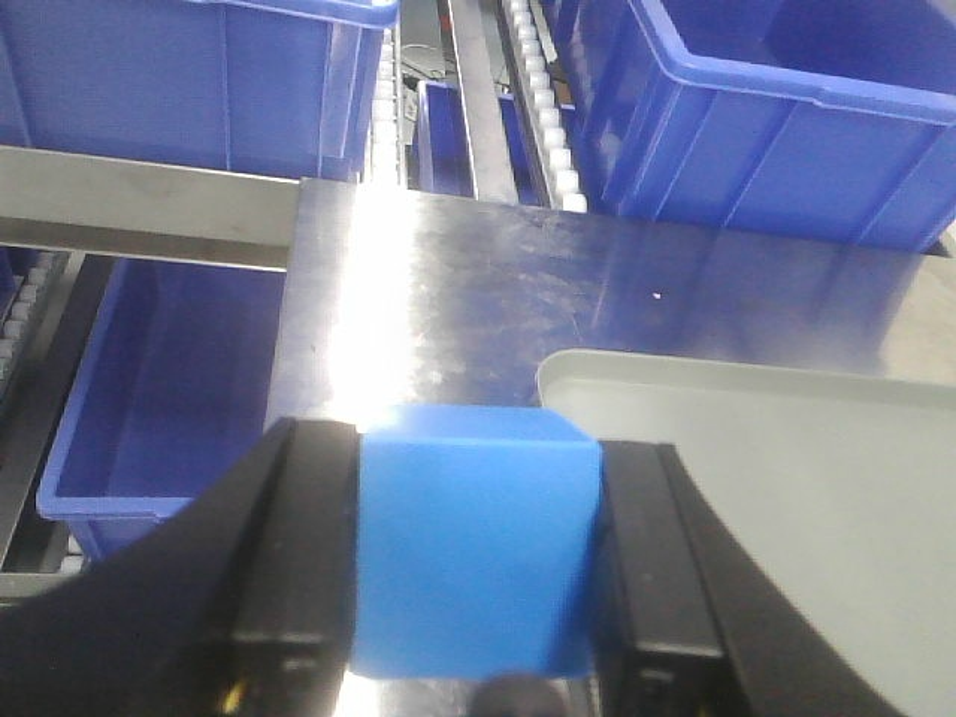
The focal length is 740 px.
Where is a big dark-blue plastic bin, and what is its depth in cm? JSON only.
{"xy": [798, 118], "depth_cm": 55.6}
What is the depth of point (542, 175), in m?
0.643
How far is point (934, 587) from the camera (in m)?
0.368
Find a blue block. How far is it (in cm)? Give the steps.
Position in the image: (480, 496)
Edges: (471, 677), (483, 406)
Size in pixels = √((483 - 471)² + (677 - 406)²) = 271 px
Real size ≈ 3.9 cm
Distance from the camera = focal length × real size / size in pixels = 740 × 3.9 / 271 = 10.6 cm
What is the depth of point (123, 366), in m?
0.947
